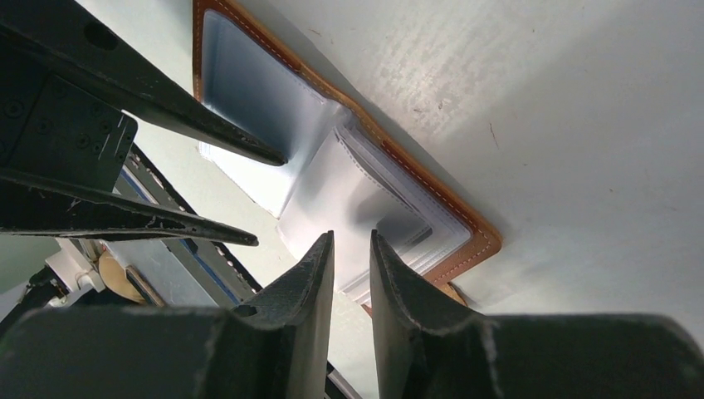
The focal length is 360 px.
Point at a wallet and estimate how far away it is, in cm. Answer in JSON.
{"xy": [353, 187], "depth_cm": 15.0}
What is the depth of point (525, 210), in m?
0.118
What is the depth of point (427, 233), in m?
0.140
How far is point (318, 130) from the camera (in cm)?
15.0
